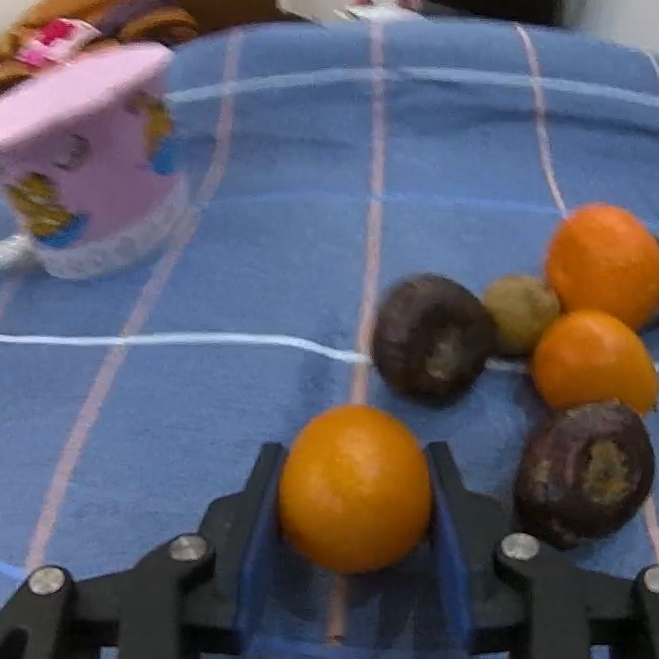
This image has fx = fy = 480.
[request] Which way does the pink cartoon mug @ (77, 146) slide in the picture if it's pulled away from the orange @ (356, 492), right or left?
[reply] Left
[request] With the camera held level facing north, which way from centre lies the pink cartoon mug @ (77, 146), east or west?
[reply] West
[request] Suppose the pink cartoon mug @ (77, 146) and the orange @ (356, 492) were aligned directly in front of the lens, one behind the other. Which would be hidden, the pink cartoon mug @ (77, 146) or the orange @ (356, 492)?
[reply] The pink cartoon mug
[request] Sorting by position in the frame with the highest in the image listed first, which of the pink cartoon mug @ (77, 146) or the orange @ (356, 492) comes first?
[reply] The pink cartoon mug
[request] Trimming the image from the top edge downward, which of the pink cartoon mug @ (77, 146) or the orange @ (356, 492) stays visible longer?
[reply] The orange
